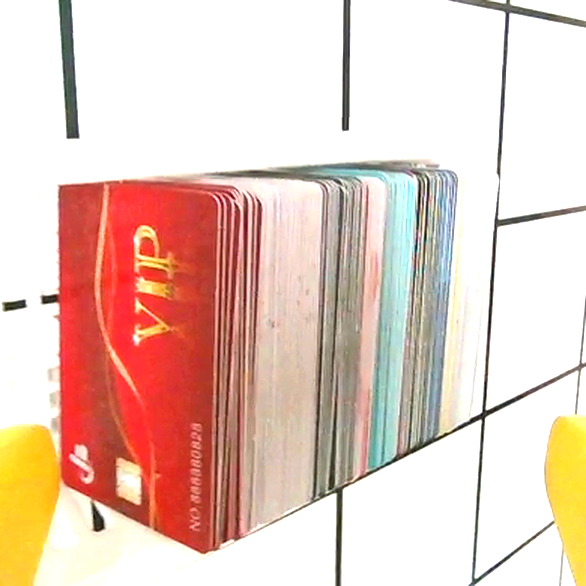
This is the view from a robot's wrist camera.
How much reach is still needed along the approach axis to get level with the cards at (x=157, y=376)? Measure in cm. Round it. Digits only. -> 4
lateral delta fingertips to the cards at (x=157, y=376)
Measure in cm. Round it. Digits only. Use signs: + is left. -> 3
